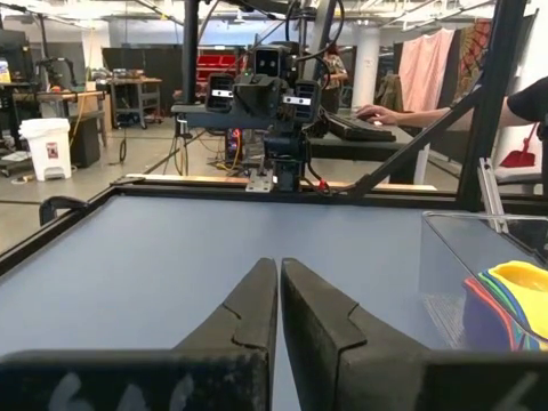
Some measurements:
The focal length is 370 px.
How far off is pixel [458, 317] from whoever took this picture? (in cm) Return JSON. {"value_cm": 34.5}
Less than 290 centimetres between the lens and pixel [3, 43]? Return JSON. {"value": false}
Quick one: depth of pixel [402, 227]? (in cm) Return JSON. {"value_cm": 67.8}
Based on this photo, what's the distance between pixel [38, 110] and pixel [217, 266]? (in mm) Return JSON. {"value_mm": 5176}
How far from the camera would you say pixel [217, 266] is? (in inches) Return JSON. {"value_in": 19.7}
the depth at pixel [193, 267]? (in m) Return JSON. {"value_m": 0.493}
